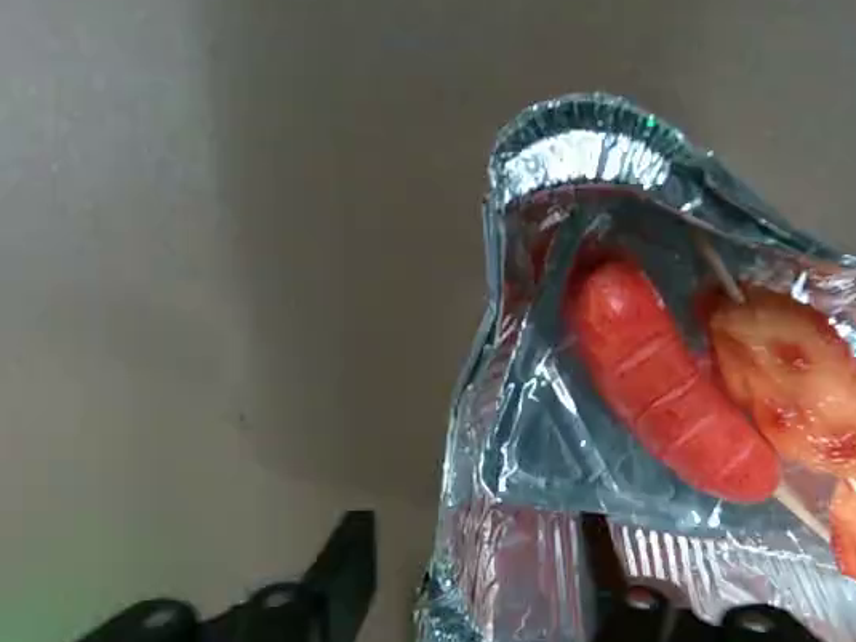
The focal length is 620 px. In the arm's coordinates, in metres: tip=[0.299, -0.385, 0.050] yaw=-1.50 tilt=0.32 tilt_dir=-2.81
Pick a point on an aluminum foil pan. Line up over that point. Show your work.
Aluminum foil pan: pixel (584, 167)
Spot straight below the gripper: (477, 507)
Gap right in the picture ≈ 0.026 m
Gap up in the picture ≈ 0.089 m
Picture right, in the arm's axes = (cos(yaw), sin(yaw)) = (cos(-1.50), sin(-1.50)) = (0.071, -0.997)
Picture up, in the arm's axes = (-sin(yaw), cos(yaw)) = (0.997, 0.071)
Move = gap right · picture right + gap up · picture up = 0.026 · (0.071, -0.997) + 0.089 · (0.997, 0.071) = (0.091, -0.020) m
Target = tip + move = (0.299, -0.385) + (0.091, -0.020) = (0.390, -0.405) m
Length of the move = √(0.091² + (-0.020)²) = 0.093 m
Lined up already (within 0.02 m)? 0.093 ≥ 0.02, so no
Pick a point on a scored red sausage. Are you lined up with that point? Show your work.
Scored red sausage: pixel (642, 367)
Spot straight below the gripper: (477, 507)
Gap right in the picture ≈ 0.049 m
Gap up in the picture ≈ 0.029 m
Picture right, in the arm's axes = (cos(yaw), sin(yaw)) = (cos(-1.50), sin(-1.50)) = (0.071, -0.997)
Picture up, in the arm's axes = (-sin(yaw), cos(yaw)) = (0.997, 0.071)
Move = gap right · picture right + gap up · picture up = 0.049 · (0.071, -0.997) + 0.029 · (0.997, 0.071) = (0.032, -0.047) m
Target = tip + move = (0.299, -0.385) + (0.032, -0.047) = (0.331, -0.432) m
Length of the move = √(0.032² + (-0.047)²) = 0.057 m
Lined up (within 0.02 m)? 0.057 ≥ 0.02, so no
